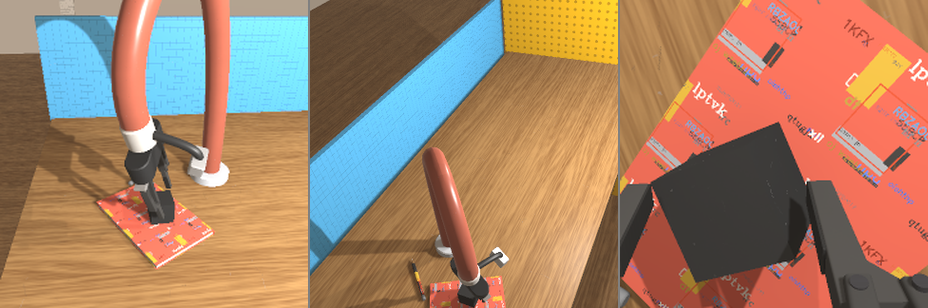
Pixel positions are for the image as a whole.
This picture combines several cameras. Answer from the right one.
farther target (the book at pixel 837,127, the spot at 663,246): spot at 663,246
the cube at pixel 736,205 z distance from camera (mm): 138
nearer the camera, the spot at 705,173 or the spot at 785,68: spot at 705,173
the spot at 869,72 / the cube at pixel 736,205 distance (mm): 77
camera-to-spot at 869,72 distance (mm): 155
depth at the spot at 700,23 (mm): 179
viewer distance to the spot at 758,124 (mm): 175
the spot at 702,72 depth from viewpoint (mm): 175
